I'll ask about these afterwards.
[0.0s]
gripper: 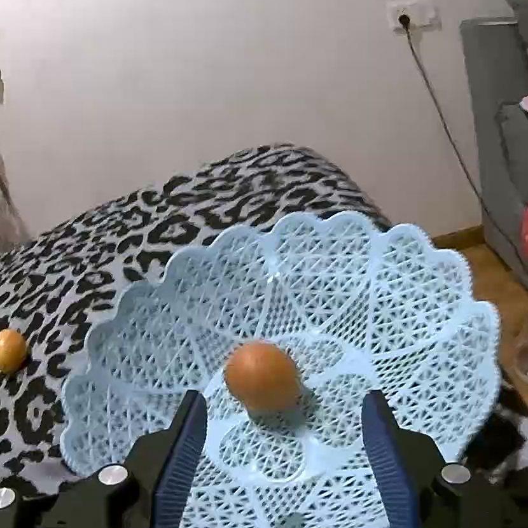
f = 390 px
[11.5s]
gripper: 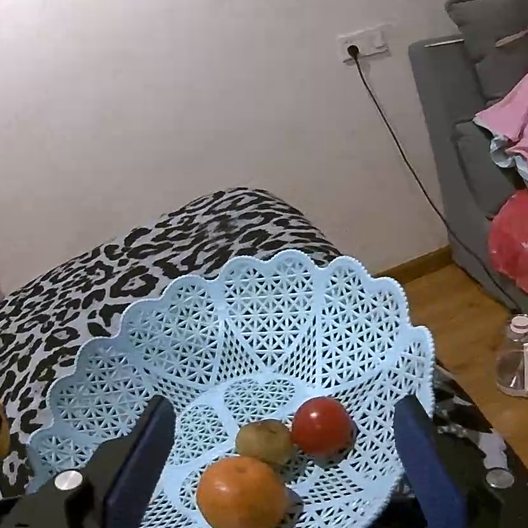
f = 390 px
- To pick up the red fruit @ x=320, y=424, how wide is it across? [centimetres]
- About 3 centimeters
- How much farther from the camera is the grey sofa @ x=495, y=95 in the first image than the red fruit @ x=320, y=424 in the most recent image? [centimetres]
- 82 centimeters
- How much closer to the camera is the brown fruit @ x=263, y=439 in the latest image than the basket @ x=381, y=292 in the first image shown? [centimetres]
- 5 centimeters
